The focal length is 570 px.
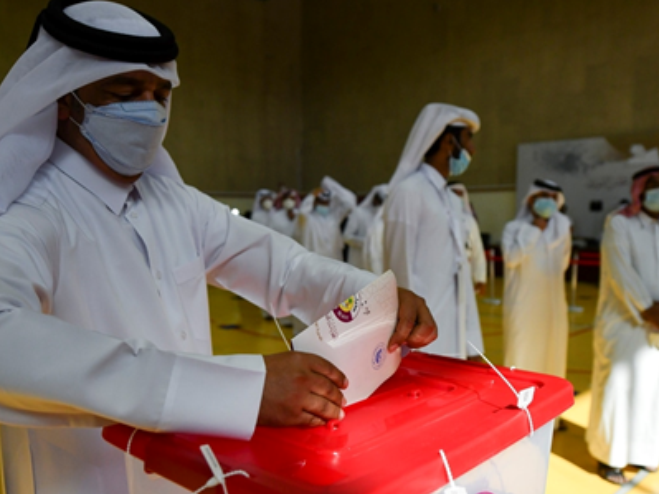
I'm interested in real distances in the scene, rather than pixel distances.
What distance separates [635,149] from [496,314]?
531 centimetres

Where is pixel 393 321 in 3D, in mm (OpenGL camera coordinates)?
(107, -123, -946)

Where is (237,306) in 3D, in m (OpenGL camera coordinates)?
(-1.47, -0.94, -9.01)

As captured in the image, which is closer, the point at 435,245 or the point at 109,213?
the point at 109,213

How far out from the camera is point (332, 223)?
8.19 metres

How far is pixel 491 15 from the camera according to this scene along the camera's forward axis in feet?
41.8

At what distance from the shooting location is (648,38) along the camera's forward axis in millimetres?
10637

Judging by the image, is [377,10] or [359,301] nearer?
[359,301]

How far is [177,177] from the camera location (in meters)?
1.48

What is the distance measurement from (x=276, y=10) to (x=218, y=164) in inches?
198

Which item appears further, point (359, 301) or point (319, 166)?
point (319, 166)

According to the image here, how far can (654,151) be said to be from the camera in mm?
10465

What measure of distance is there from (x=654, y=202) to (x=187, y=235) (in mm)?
2907

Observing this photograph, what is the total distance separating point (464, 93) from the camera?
43.4 ft

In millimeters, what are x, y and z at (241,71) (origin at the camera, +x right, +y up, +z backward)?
(-2388, 4769, -15497)

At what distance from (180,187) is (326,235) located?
22.0 feet

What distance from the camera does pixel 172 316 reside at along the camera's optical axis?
119 centimetres

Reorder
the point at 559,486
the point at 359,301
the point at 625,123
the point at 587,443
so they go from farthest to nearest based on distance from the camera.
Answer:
the point at 625,123, the point at 587,443, the point at 559,486, the point at 359,301

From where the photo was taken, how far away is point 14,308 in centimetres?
74

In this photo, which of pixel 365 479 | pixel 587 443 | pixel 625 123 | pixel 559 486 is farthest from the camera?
pixel 625 123

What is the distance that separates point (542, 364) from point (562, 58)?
9.39m

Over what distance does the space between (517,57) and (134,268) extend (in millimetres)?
12708

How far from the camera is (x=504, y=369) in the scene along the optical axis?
3.40 feet
